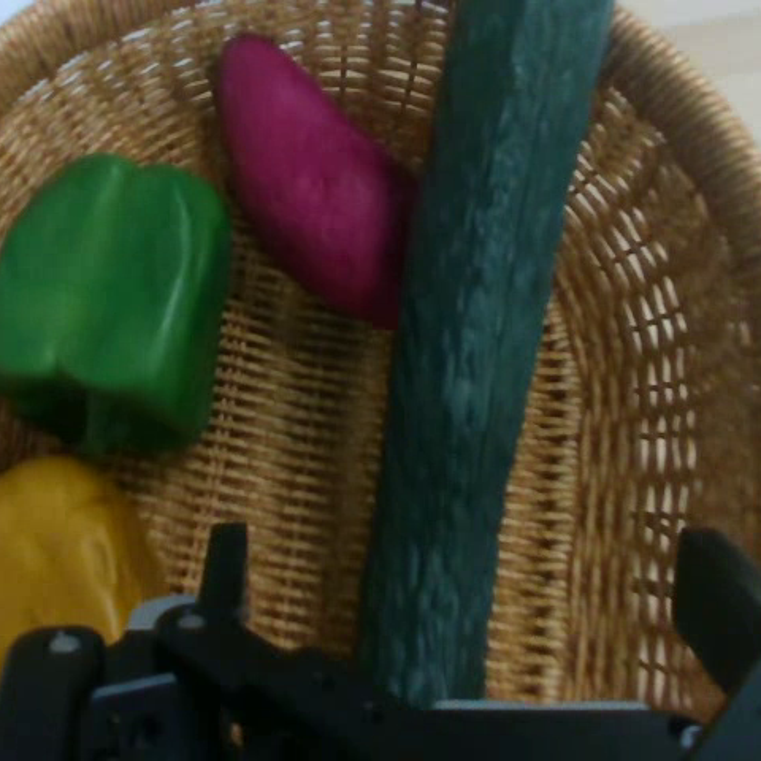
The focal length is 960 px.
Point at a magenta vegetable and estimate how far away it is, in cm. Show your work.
Location: (311, 175)
Edge pixels: (258, 239), (363, 131)
Size in the image = √((363 - 258)² + (239 - 131)²) = 151 px
Physical size ≈ 4.7 cm
Distance = focal length × physical size / size in the image = 960 × 4.7 / 151 = 29.9 cm
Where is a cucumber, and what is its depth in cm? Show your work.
Location: (489, 317)
Edge pixels: (399, 330), (536, 356)
Size in the image = √((536 - 399)² + (356 - 330)²) = 139 px
Physical size ≈ 3.6 cm
Distance = focal length × physical size / size in the image = 960 × 3.6 / 139 = 24.9 cm
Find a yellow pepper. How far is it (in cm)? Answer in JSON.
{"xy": [43, 571], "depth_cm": 25.7}
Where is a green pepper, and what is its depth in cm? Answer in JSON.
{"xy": [107, 303], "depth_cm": 26.4}
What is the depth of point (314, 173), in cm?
28.8
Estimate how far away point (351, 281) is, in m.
0.287
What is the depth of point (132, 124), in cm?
33.0
